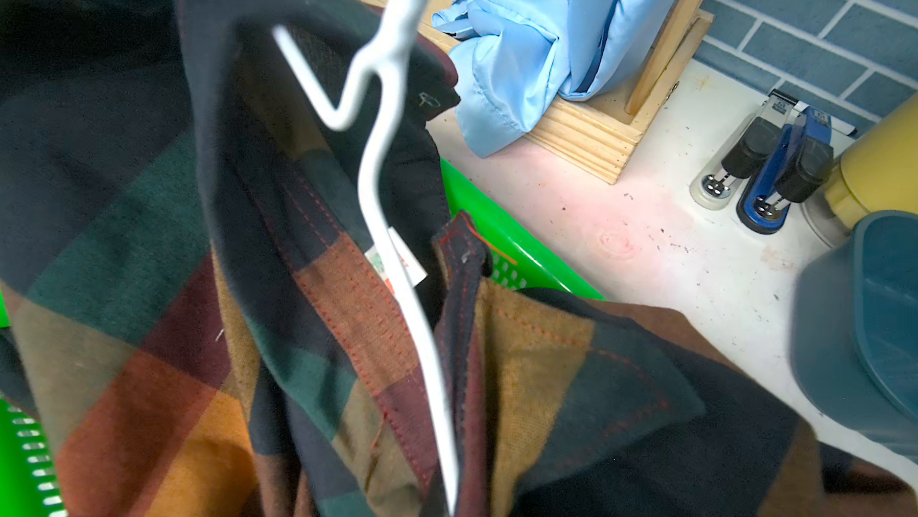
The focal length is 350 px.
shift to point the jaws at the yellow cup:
Right 33.8 centimeters, up 2.3 centimeters
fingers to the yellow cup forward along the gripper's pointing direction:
23.4 centimeters
